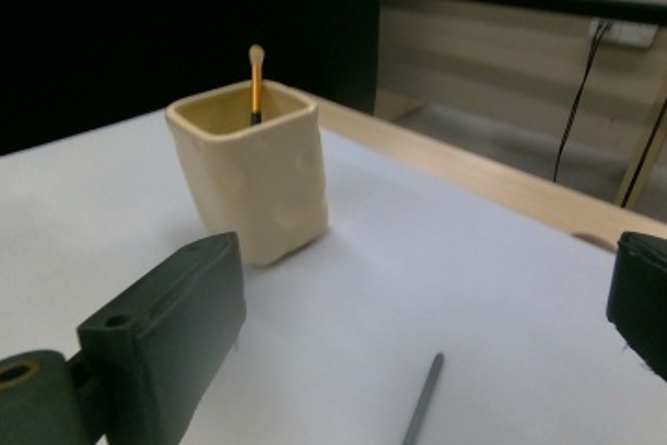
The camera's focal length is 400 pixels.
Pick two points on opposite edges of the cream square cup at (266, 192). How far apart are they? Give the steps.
Physical size ≈ 13.2 cm
Opposite edges: (233, 86), (286, 254)
Size in the image = √((286 − 233)² + (254 − 86)²) = 176 px
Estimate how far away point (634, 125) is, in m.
1.21
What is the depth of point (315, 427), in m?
0.21
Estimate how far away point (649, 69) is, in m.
1.12
